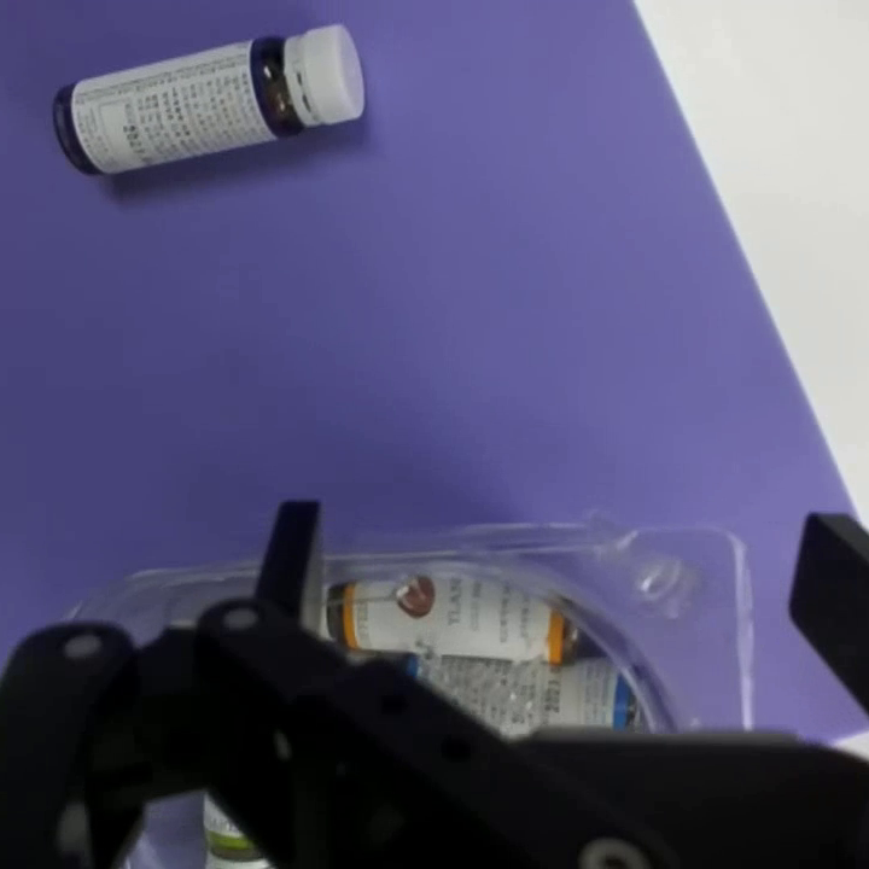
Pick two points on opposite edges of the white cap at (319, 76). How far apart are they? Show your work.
Real size ≈ 1.8 cm
Edges: (288, 82), (359, 69)
Size in the image = √((359 - 288)² + (82 - 69)²) = 72 px
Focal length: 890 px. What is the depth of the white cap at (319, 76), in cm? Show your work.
Distance = focal length × real size / size in the image = 890 × 1.8 / 72 = 22.2 cm
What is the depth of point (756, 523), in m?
0.228
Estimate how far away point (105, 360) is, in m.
0.267
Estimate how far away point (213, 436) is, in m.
0.262
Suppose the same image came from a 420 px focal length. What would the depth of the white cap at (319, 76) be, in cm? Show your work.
Distance = focal length × real size / size in the image = 420 × 1.8 / 72 = 10.5 cm
